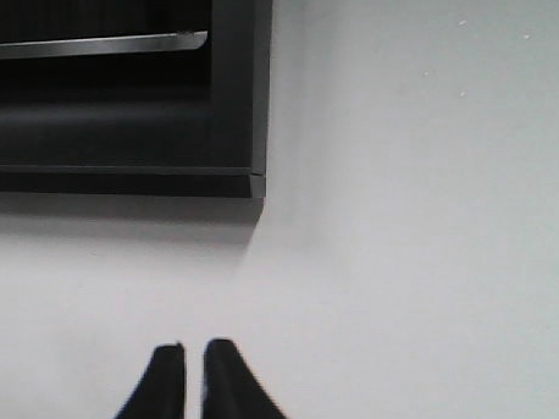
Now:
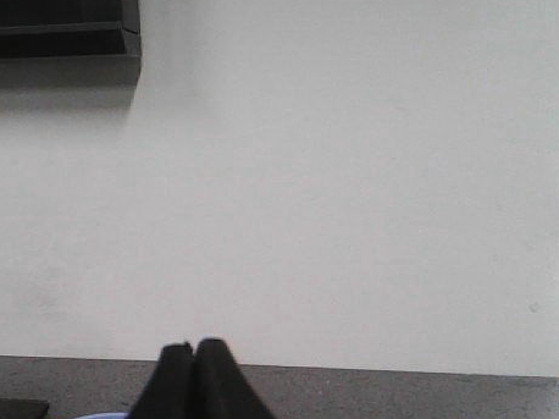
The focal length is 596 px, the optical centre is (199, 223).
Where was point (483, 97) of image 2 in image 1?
out of view
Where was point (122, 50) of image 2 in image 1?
[248, 195]
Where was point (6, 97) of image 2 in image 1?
[127, 226]
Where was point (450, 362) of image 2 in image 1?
out of view
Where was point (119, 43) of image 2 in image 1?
[245, 188]
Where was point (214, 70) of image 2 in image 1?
[340, 214]
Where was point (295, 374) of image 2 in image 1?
out of view
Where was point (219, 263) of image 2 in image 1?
out of view
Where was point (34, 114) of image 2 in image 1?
[152, 245]
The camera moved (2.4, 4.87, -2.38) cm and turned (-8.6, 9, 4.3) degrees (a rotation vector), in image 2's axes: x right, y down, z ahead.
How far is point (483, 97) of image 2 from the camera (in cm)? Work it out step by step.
In image 1: out of view, so can't triangulate
Depth ≈ 53.8 cm
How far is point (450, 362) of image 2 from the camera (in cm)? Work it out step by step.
In image 1: out of view, so can't triangulate
Depth ≈ 59.1 cm
